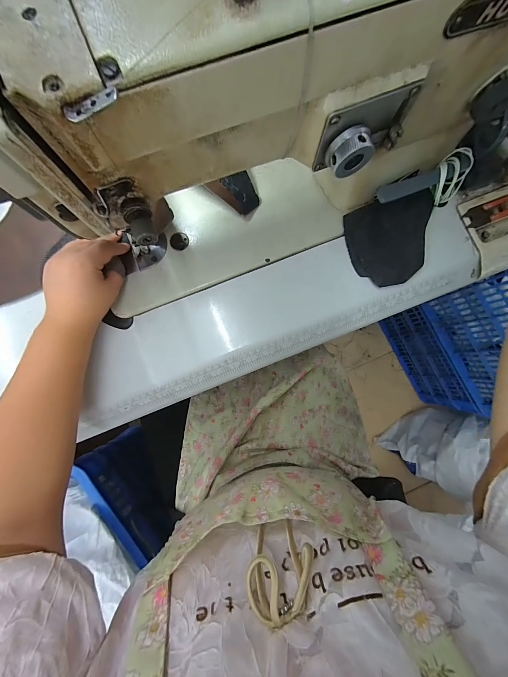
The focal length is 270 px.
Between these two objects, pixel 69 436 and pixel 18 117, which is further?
pixel 69 436

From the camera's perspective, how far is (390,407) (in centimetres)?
101.6

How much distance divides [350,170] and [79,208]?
0.218 m

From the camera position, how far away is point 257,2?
143 millimetres

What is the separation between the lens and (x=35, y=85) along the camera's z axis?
13.9cm

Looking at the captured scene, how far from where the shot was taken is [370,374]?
1033 millimetres

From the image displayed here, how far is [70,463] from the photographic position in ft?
0.935

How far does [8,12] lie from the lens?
13.8 cm

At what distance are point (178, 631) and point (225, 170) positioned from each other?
355 mm

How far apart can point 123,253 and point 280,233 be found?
8.16 inches

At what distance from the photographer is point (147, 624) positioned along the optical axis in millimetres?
192

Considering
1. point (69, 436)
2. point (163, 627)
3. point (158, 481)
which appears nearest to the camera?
point (163, 627)

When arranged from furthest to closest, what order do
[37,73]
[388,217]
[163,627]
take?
[388,217], [163,627], [37,73]

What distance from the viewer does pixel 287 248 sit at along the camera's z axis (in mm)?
372

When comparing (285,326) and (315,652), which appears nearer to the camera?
(315,652)

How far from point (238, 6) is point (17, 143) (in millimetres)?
133

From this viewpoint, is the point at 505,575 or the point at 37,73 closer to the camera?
the point at 37,73

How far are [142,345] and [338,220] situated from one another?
12.08 inches

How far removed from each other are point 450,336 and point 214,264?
2.329 feet

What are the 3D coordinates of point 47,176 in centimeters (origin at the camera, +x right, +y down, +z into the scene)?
(-11.6, -9.1, 15.4)

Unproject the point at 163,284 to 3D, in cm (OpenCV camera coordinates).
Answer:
(-12.0, -7.1, 36.1)

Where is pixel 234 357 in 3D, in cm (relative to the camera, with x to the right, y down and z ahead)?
(-2.5, 2.6, 36.1)

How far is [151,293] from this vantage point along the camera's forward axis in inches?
14.16
